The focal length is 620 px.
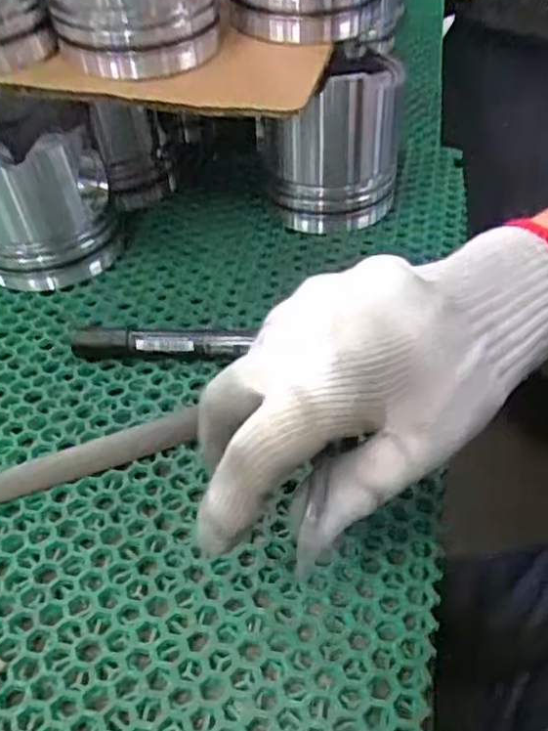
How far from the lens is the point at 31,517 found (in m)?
0.28

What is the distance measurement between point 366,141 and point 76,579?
0.33 m

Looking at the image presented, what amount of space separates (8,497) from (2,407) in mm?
63

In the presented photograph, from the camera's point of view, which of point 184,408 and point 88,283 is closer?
point 184,408

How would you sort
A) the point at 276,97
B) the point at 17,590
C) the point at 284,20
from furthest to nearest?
the point at 284,20
the point at 276,97
the point at 17,590

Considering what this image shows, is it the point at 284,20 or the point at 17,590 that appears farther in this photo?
the point at 284,20

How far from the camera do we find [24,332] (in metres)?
0.38

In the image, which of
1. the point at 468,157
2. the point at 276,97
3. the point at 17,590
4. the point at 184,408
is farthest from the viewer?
the point at 468,157

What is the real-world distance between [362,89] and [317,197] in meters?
0.06

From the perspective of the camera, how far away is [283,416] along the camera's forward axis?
7.96 inches

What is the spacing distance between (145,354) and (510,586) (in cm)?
28.6

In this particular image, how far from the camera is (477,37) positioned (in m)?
0.85

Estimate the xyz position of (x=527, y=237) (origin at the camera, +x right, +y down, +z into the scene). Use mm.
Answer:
(95, -42, 246)

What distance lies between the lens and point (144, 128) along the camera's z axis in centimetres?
47.8

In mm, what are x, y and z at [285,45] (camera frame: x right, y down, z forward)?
(9, -172, 421)

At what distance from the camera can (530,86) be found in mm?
874

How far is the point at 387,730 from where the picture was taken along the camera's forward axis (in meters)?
0.20

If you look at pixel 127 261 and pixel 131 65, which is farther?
pixel 127 261

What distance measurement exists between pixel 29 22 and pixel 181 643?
346 millimetres

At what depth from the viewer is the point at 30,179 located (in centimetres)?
39.0

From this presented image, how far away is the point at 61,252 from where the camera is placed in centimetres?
41.4

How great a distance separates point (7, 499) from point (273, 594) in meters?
0.13

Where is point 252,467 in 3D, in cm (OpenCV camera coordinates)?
(-0.7, 3.6, 20.2)
